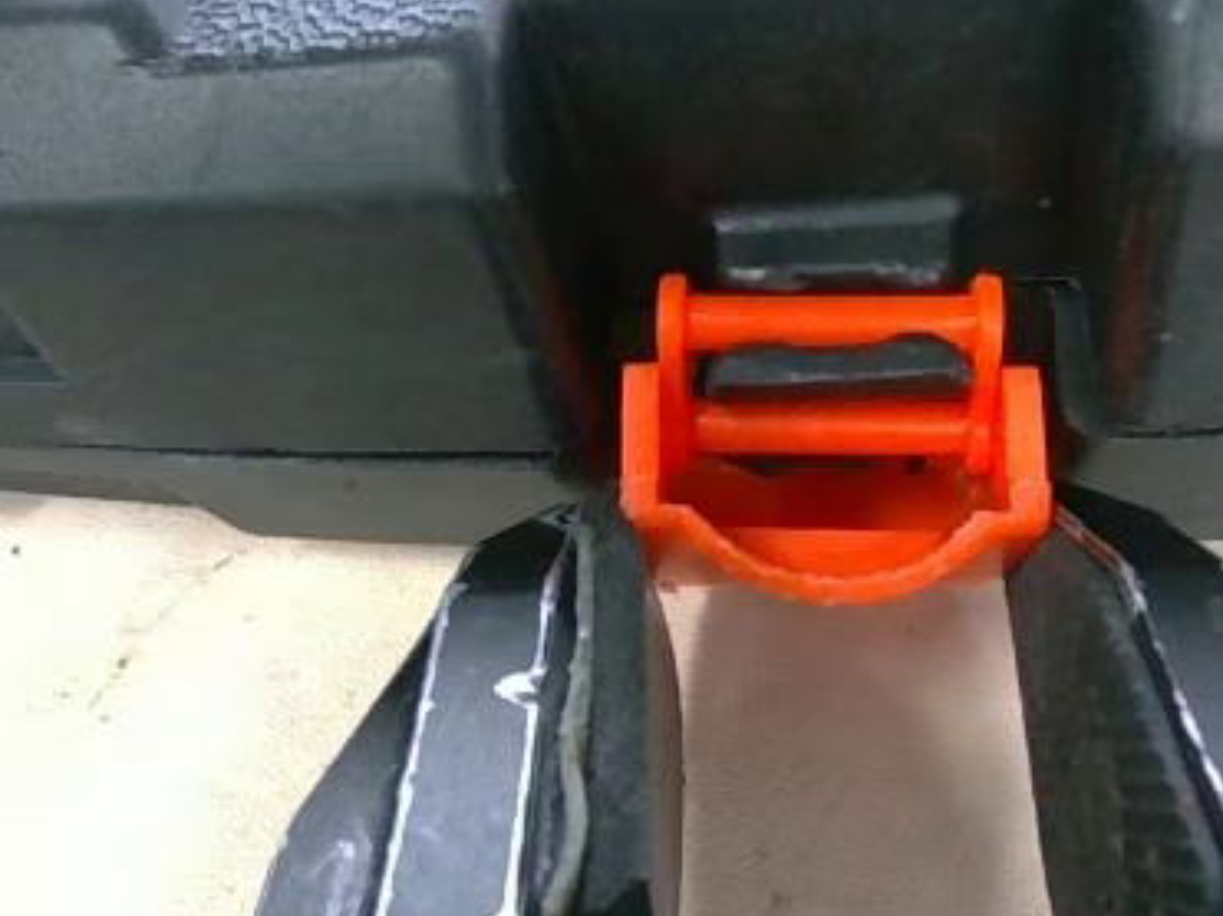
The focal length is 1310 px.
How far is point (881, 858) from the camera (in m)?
0.100
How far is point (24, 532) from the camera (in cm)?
12.1
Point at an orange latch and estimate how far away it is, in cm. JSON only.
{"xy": [865, 502], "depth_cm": 9.3}
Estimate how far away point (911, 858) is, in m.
0.100
